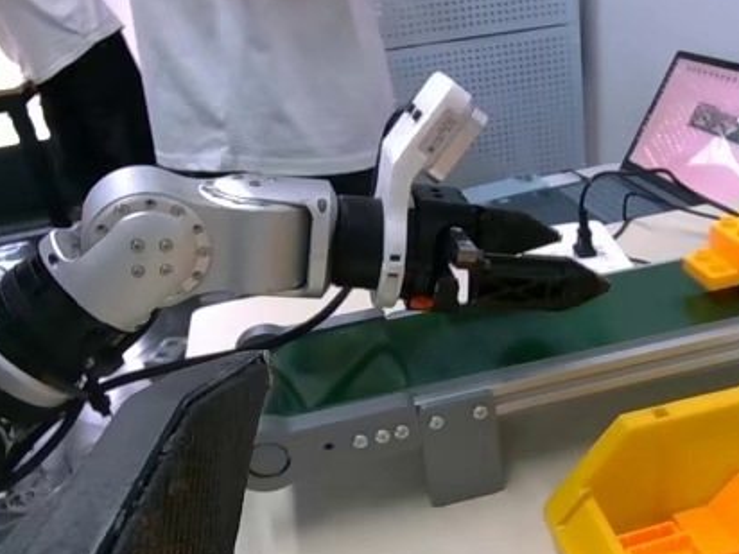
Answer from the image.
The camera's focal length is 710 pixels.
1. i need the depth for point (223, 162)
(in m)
0.951
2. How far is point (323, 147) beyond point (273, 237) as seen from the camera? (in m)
0.600
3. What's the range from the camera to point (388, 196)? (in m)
0.346
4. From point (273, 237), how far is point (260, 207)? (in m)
0.016
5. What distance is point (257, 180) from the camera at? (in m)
0.360
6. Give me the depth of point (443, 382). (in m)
0.354
